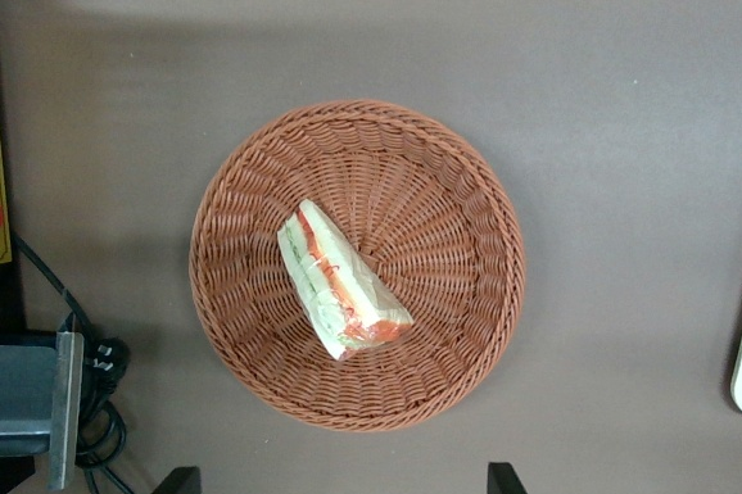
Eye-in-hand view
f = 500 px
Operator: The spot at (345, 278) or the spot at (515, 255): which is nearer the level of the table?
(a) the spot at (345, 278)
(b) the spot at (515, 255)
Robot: b
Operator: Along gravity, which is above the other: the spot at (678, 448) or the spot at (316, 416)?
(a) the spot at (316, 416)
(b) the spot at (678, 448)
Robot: a
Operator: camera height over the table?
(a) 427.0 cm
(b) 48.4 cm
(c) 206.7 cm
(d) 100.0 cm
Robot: b
